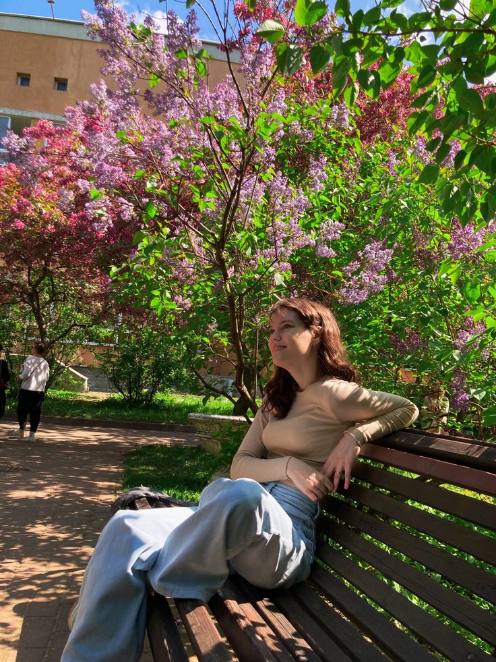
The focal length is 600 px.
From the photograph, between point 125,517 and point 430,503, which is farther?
point 125,517

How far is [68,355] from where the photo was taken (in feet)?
52.1

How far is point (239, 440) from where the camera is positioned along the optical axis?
18.2ft

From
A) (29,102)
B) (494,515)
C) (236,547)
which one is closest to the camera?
(494,515)

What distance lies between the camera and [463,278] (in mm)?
3713

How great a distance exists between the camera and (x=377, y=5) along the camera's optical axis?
1.95 m

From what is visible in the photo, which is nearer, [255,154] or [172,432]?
[255,154]

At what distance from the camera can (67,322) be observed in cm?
1575

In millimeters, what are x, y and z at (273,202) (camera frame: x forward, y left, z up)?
(4500, -194, 962)

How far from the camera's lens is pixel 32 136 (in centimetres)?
1294

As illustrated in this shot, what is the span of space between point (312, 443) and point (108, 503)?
393 cm

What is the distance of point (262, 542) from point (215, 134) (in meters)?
2.53

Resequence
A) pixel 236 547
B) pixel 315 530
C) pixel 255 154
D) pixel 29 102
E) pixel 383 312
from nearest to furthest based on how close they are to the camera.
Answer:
pixel 236 547 → pixel 315 530 → pixel 255 154 → pixel 383 312 → pixel 29 102

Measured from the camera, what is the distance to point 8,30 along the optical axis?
82.5ft

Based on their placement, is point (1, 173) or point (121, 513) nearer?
point (121, 513)

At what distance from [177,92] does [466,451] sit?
9.55 ft

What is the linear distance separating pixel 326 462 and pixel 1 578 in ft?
8.14

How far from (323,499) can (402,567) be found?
74 cm

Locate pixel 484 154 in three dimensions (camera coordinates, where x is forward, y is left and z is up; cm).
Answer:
(198, -78, 58)

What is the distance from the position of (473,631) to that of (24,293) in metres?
14.2

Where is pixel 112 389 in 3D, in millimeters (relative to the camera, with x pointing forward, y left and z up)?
(17500, 3929, -1685)

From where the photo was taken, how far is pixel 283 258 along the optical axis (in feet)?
14.3

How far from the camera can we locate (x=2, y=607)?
10.9ft
